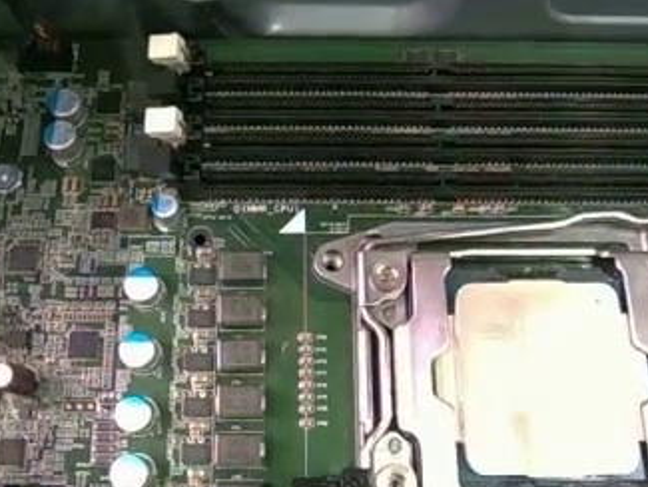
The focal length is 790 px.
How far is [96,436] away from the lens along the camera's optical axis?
7.02 inches

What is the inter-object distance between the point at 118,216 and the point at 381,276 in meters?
0.066

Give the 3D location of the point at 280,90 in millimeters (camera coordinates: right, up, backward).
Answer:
(-11, 40, -204)

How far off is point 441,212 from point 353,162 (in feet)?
0.082

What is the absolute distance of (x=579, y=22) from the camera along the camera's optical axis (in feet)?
0.690

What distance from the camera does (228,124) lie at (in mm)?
200

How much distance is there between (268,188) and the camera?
0.196 m

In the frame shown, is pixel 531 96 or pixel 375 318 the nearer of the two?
pixel 375 318

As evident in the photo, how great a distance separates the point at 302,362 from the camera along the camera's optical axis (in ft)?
0.610

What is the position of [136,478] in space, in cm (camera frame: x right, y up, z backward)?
(-4.0, -5.0, -16.9)

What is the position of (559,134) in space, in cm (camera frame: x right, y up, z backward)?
(6.0, 2.8, -20.5)

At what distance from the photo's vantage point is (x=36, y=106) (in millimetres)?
201

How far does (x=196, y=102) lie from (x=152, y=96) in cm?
1.1

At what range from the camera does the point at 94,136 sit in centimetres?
19.9

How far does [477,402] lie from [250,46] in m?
0.107

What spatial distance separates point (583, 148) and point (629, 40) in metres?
0.037

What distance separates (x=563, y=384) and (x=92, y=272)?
4.40 inches

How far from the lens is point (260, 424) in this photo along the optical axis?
0.180 metres

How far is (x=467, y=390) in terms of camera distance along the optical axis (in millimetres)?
180
